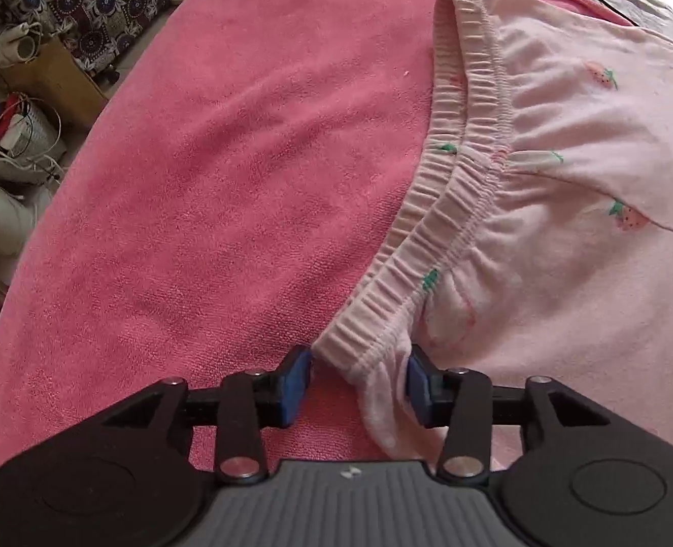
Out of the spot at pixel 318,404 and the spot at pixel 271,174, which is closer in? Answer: spot at pixel 318,404
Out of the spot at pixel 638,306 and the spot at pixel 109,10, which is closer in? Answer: spot at pixel 638,306
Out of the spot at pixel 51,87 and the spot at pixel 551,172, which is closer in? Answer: spot at pixel 551,172
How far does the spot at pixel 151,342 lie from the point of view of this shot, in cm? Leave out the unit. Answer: 16.4
